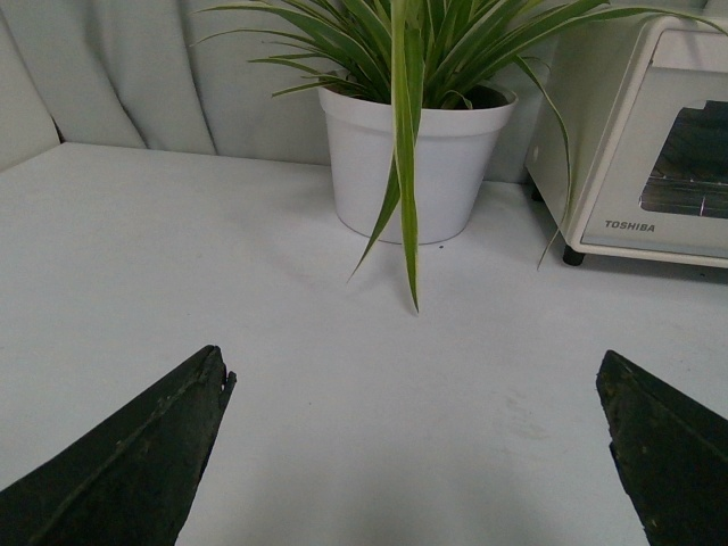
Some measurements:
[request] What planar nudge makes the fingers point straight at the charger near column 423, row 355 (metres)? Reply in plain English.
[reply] I don't see the charger anywhere in the frame.
